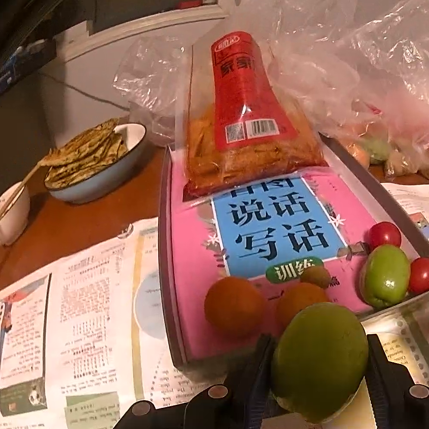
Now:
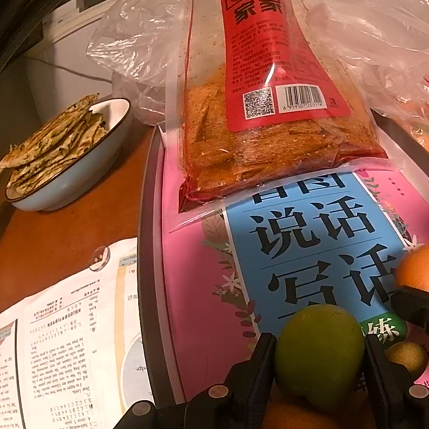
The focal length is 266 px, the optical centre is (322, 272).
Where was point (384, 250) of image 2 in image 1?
[314, 222]
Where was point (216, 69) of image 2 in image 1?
[209, 107]
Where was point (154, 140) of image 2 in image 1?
[166, 155]
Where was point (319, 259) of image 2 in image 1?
[269, 226]
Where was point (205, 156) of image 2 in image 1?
[201, 166]
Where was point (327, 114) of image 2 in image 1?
[279, 138]
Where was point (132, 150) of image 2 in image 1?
[146, 163]
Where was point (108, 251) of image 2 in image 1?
[131, 226]
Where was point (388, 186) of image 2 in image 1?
[326, 185]
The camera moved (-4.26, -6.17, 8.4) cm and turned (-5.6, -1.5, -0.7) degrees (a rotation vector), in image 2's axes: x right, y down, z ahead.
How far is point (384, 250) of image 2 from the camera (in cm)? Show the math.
In image 1: (314, 222)
Lens distortion: small
Without the rotation = (314, 222) rotated by (5.6, 1.5, 0.7) degrees = (322, 194)
Shift in x = 322 − 384 = -62 px
Pixels from centre = 322 − 322 = 0 px
Depth = (focal length × move right − pixels from centre × move ahead) / shift = (266 × (-4.26) − 0 × 8.4) / (-62) = (-1133.16 − 0) / (-62) = -1133.16 / (-62) = 18.3 cm
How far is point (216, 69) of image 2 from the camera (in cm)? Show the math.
In image 1: (209, 107)
Lens distortion: too large to triangulate
Estimated depth ≈ 14.7 cm
